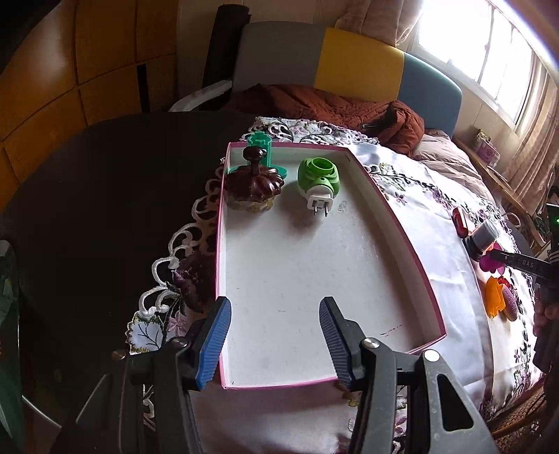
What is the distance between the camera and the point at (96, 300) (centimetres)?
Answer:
Depth: 15.3 centimeters.
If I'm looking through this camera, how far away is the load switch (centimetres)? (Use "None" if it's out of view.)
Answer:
None
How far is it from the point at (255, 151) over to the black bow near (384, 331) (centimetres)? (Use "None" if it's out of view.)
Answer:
None
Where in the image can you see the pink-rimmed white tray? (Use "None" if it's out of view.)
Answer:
(402, 231)
